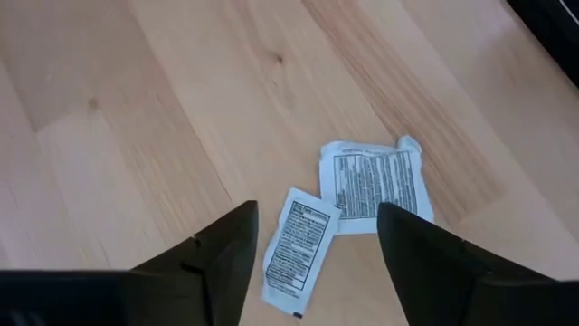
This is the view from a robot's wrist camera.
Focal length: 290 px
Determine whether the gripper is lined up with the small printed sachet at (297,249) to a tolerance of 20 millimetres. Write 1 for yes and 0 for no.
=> 0
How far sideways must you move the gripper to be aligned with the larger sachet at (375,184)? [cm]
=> 3.3 centimetres right, approximately.
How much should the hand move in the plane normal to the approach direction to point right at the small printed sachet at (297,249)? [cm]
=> Shift 0.8 centimetres left and 3.9 centimetres down.
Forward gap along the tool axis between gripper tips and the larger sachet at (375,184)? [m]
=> The larger sachet at (375,184): 0.044 metres.
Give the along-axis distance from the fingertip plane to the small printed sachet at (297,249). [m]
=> The small printed sachet at (297,249): 0.034 metres.
